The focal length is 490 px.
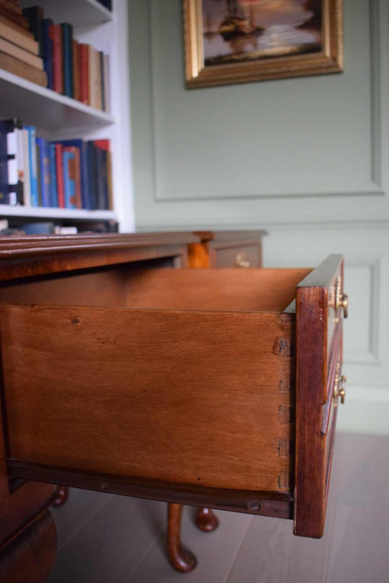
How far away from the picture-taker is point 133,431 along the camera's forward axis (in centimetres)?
48

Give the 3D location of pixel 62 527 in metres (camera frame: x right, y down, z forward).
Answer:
(-0.32, 0.57, 1.17)

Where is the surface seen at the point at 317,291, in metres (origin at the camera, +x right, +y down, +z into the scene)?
(0.10, 0.00, 0.40)

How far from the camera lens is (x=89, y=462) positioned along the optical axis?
496 mm

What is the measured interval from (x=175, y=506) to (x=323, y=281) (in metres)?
0.73

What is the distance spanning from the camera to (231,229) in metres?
1.98

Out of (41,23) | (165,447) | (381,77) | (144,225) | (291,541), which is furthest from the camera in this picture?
(144,225)

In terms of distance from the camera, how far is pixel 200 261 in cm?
122

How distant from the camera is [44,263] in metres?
0.57

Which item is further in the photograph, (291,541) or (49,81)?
(49,81)

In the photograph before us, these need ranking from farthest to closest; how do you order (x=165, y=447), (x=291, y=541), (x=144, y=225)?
(x=144, y=225) → (x=291, y=541) → (x=165, y=447)

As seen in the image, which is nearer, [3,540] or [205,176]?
[3,540]

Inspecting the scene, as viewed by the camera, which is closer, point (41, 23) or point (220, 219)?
point (41, 23)

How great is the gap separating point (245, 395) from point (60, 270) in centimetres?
30

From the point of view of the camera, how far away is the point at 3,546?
0.50 meters

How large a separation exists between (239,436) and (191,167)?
65.1 inches

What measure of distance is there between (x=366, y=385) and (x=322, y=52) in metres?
1.25

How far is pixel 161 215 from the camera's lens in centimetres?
202

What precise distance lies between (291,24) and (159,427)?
5.83 ft

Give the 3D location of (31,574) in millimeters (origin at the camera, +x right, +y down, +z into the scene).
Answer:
(-179, 312, 534)

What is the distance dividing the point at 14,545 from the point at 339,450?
1343 mm

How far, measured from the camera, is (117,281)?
1.03 metres

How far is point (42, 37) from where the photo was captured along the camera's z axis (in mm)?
1444
